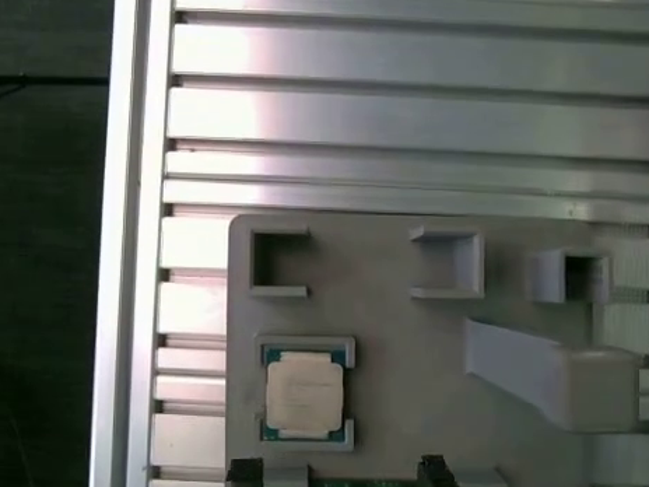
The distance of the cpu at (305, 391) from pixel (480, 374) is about 3.8 inches.
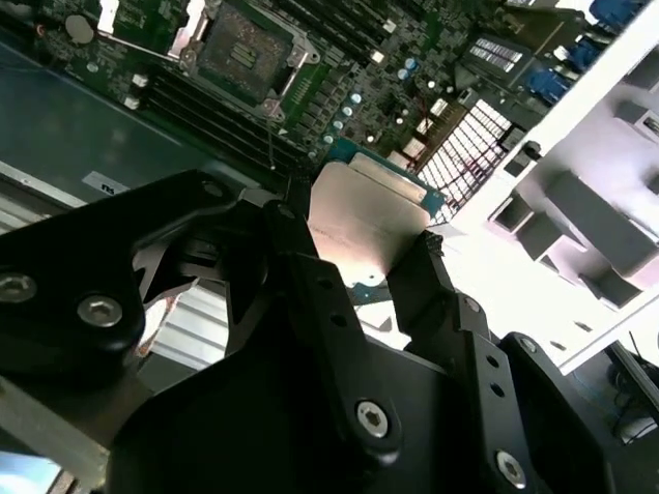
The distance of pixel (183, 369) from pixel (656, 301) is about 23.4 inches.
